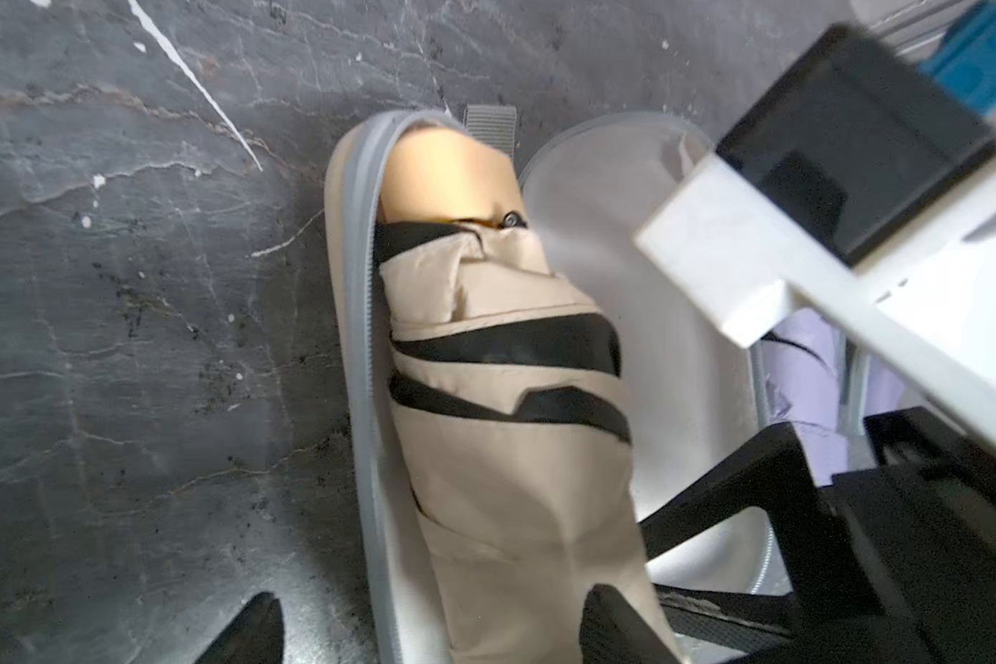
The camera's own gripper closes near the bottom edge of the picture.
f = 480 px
camera depth of the beige folded fabric umbrella at pixel (507, 462): 11 centimeters
wrist cam up-down from the gripper axis to the beige folded fabric umbrella at pixel (507, 462): 2 centimeters up
